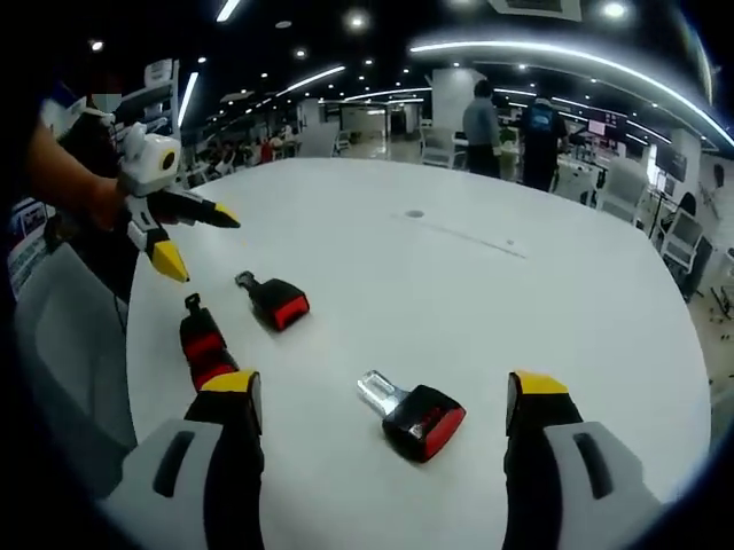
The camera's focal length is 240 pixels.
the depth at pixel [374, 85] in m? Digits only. 4.75
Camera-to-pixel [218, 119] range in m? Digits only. 4.46
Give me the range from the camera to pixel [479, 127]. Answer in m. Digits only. 2.05
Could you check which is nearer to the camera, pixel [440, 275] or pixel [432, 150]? pixel [440, 275]
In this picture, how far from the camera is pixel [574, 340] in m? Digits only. 0.21
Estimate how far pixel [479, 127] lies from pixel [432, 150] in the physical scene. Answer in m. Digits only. 0.64
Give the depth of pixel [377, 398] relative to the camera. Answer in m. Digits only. 0.19
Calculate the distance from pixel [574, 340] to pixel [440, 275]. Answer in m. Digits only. 0.21
